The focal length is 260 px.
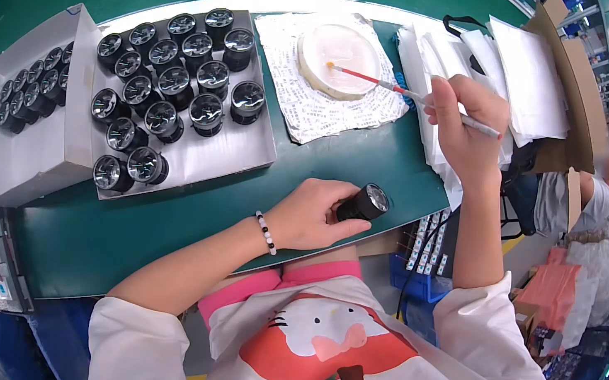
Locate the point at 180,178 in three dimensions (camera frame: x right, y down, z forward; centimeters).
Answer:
(-13.9, -1.3, 25.9)

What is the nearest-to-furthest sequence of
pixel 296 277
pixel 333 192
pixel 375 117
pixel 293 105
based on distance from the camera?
pixel 333 192 < pixel 293 105 < pixel 375 117 < pixel 296 277

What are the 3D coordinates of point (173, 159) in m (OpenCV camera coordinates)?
(-0.148, -0.034, 0.261)

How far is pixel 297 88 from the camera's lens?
1.026 feet

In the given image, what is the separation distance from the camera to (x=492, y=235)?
0.680 ft

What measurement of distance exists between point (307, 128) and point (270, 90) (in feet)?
0.225

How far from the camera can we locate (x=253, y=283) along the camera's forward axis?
44.1 cm

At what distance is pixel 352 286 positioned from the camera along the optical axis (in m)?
0.468

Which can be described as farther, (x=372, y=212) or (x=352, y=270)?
(x=352, y=270)

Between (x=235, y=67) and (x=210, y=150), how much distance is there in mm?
105

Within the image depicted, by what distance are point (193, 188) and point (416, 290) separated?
1110 mm

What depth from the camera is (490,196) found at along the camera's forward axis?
0.183 m

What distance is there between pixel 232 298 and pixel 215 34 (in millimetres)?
417

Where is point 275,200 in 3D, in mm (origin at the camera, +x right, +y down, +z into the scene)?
(-34, 12, 293)

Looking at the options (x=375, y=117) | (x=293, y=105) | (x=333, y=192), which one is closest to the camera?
(x=333, y=192)

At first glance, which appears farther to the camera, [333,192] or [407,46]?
[407,46]

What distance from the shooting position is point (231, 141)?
0.283 m

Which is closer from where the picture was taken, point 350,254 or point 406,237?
point 350,254

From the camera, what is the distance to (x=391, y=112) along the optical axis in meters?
0.353

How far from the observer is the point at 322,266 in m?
0.526

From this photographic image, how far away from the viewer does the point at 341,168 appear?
1.065 ft

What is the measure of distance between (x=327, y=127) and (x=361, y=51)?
0.139 meters

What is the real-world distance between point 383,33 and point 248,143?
0.307 metres
